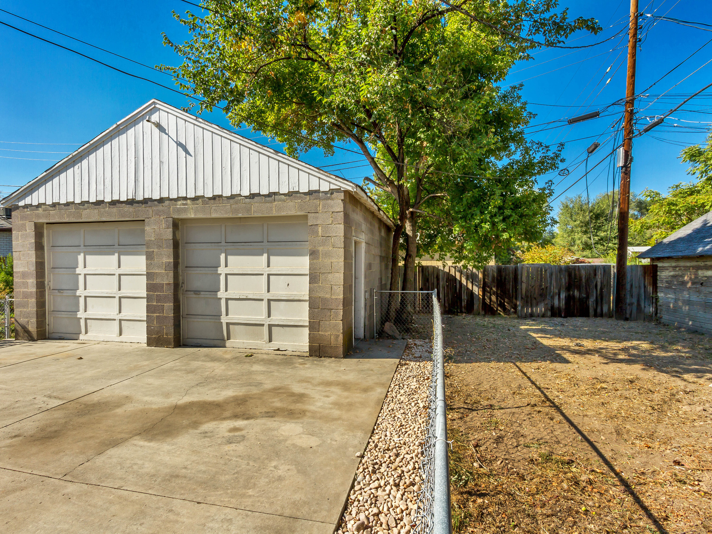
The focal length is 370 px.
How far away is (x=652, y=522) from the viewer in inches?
109

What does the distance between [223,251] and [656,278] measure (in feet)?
44.6

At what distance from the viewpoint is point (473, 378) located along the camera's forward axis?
6.22m

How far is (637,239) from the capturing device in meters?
37.0

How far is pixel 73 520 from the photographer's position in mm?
2414

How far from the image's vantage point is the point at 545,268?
44.4ft

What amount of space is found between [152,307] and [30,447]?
421 centimetres

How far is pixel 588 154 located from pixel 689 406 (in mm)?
10249

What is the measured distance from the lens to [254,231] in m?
7.18

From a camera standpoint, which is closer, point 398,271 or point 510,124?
point 510,124

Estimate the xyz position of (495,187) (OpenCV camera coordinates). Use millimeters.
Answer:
(3239, -1849, 8636)

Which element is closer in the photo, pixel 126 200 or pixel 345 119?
pixel 126 200

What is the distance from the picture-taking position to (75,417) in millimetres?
4048

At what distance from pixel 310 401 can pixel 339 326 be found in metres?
2.15

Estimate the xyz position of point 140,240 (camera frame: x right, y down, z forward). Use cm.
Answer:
(-459, -57, 765)

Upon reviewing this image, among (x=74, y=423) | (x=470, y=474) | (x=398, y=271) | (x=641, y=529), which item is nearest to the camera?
(x=641, y=529)

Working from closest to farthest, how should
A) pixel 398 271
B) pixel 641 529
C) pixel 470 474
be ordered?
pixel 641 529, pixel 470 474, pixel 398 271

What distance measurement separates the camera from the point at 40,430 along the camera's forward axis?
146 inches

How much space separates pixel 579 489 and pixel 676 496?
775mm

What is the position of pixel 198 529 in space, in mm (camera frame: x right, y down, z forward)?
(-1038, 1723, 2371)

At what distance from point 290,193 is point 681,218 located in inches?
844

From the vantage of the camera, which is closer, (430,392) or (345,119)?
(430,392)

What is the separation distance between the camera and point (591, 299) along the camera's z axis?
523 inches
